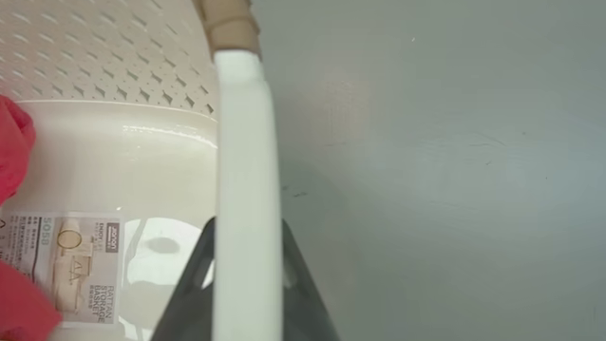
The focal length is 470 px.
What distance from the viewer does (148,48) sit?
17.5cm

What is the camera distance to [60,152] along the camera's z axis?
22.0 cm

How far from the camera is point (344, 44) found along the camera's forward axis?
1.018 feet

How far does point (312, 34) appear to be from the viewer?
30.8 cm

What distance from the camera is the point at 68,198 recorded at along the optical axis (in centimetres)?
21.6

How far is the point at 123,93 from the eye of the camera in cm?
20.8

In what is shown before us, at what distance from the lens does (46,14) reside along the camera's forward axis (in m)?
0.171

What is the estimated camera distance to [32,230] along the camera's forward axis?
0.682 ft
